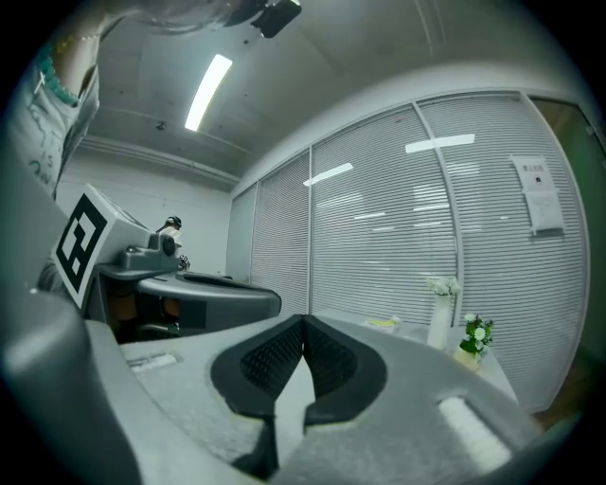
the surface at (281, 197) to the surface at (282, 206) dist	6 in
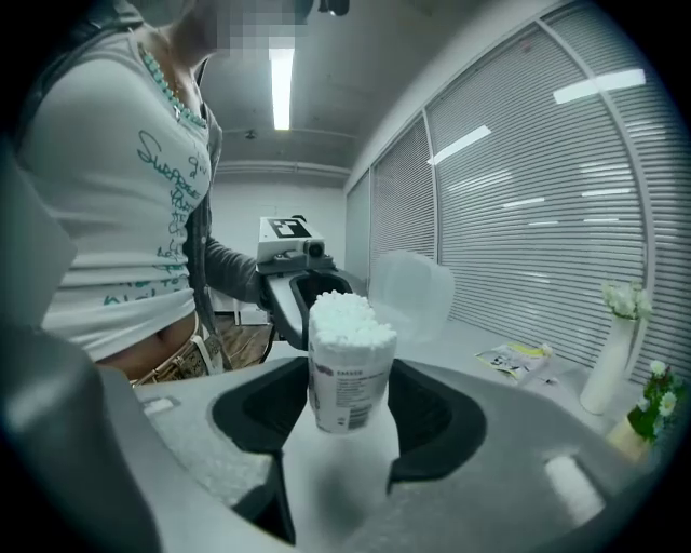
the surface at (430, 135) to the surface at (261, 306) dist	64 in
